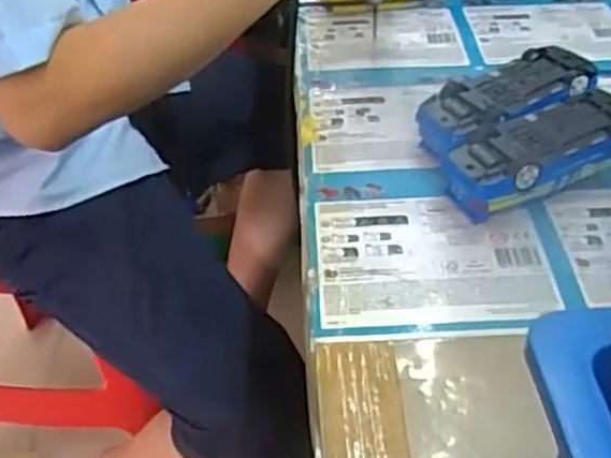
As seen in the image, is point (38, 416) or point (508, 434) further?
point (38, 416)

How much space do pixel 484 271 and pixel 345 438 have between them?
0.138 m

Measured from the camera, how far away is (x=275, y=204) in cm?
108.0

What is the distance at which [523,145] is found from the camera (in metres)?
0.462

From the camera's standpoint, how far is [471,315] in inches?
16.03

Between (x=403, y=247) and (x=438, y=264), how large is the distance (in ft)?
0.086

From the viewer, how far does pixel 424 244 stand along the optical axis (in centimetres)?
45.0

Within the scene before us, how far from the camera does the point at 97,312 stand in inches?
28.19

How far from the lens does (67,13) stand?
0.554 meters

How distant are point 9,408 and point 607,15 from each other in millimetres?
860

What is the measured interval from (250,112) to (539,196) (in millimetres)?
599

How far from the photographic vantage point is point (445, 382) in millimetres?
373

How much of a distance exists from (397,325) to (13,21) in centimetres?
33.9

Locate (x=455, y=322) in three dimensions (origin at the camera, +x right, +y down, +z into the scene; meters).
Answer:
(0.082, 0.051, 0.404)

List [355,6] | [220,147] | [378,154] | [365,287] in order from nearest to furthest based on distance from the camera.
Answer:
[365,287]
[378,154]
[355,6]
[220,147]

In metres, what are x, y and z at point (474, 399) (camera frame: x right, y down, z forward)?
(0.083, 0.084, 0.366)

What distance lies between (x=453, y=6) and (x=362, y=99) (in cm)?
18.4

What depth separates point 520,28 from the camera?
2.187ft

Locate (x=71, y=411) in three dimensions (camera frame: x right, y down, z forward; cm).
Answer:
(-31.2, 24.3, 98.8)

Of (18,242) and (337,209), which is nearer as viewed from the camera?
(337,209)

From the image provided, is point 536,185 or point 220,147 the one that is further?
point 220,147

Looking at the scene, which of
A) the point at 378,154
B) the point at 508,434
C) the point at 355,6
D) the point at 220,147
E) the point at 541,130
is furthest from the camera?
the point at 220,147

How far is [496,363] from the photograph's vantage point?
1.246ft
